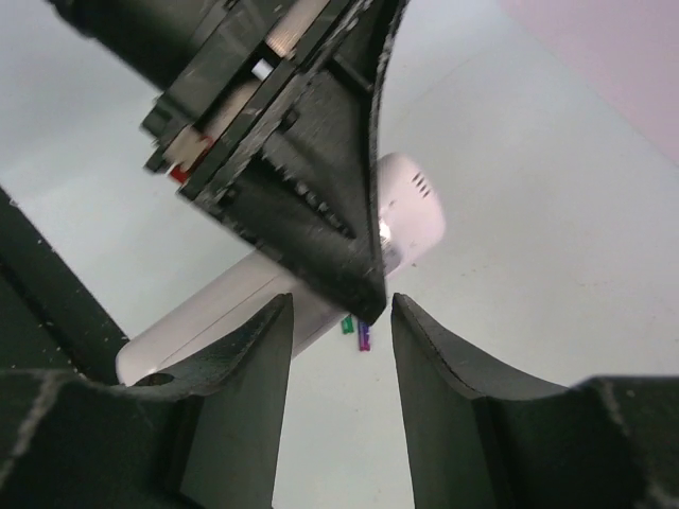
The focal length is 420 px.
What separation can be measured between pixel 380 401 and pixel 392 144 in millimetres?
287

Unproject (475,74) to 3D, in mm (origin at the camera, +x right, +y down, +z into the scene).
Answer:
(182, -252, 569)

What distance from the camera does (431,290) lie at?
0.427 meters

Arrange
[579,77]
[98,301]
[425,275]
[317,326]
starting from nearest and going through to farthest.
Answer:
[317,326] → [98,301] → [425,275] → [579,77]

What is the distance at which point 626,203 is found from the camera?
0.549 m

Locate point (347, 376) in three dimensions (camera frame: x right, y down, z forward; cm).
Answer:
(0.3, 10.8, 37.4)

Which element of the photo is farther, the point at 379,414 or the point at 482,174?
the point at 482,174

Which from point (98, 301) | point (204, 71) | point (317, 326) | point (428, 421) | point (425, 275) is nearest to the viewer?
point (428, 421)

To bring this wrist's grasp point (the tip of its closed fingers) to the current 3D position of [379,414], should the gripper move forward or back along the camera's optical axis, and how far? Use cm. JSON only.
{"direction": "forward", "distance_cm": 21.9}

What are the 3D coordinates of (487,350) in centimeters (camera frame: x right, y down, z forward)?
(14.4, 9.4, 41.7)

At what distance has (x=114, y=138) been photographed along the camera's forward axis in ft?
1.316

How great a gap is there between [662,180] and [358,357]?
0.526 metres

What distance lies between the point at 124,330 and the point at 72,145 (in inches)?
7.43

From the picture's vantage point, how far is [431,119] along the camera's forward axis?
20.39 inches

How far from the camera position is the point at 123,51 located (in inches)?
4.89

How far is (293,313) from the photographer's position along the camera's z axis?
15.2 cm

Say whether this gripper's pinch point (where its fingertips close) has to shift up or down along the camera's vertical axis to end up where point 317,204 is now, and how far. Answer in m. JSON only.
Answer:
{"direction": "up", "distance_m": 0.035}

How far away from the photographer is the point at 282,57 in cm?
11.8

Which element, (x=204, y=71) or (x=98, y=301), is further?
(x=98, y=301)

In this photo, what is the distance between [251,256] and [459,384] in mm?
106

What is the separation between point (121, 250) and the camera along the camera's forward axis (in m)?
0.364

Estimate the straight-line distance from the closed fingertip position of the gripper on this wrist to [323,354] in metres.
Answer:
0.238

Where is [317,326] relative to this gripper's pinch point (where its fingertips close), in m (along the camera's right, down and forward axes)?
(-0.009, 0.010, 0.010)

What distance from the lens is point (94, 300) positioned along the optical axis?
0.346 m

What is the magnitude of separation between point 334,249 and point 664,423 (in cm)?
12.0

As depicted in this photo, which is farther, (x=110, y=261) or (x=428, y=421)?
(x=110, y=261)

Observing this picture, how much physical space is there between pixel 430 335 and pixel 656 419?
0.069 m
